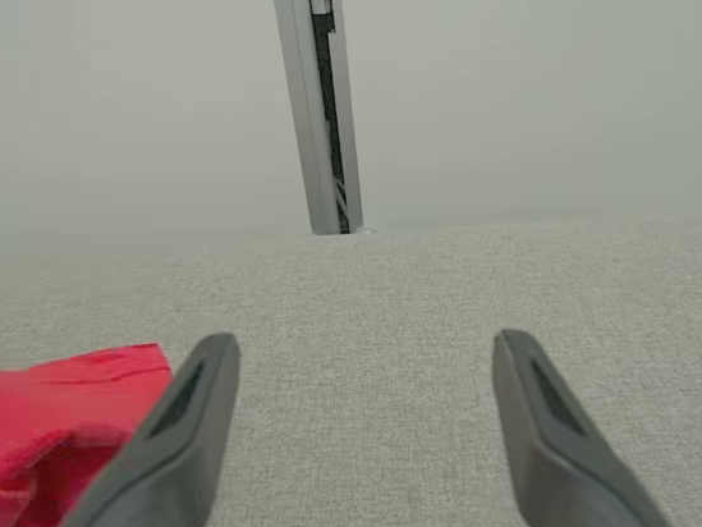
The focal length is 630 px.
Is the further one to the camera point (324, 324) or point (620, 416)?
point (324, 324)

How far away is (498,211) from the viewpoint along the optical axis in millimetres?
767

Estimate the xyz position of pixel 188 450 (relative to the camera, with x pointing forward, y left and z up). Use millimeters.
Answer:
(79, 21, -24)

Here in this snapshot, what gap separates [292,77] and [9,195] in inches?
14.93

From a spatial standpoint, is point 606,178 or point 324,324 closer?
point 324,324

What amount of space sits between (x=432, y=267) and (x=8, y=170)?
596mm

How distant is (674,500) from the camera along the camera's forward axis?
22.1 centimetres

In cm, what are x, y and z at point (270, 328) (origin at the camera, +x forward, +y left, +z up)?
(34.4, 4.5, -3.6)

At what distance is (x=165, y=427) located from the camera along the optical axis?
0.279 ft

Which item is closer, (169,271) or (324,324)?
(324,324)

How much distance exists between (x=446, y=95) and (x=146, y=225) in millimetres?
395

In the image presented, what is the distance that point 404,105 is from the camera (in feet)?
2.354

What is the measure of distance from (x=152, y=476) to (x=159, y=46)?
2.282ft

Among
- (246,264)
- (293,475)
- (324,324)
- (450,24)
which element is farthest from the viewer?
(450,24)

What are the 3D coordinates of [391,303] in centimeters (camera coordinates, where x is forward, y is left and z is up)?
(35.9, -2.3, -2.3)

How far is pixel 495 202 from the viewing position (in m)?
0.763

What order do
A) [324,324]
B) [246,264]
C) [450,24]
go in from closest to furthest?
[324,324] < [246,264] < [450,24]

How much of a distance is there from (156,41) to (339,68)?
199 mm

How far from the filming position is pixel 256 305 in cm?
37.2

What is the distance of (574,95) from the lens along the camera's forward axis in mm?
699

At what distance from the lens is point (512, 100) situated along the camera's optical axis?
0.706m

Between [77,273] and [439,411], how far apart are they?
29.9 centimetres

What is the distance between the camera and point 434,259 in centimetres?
41.8
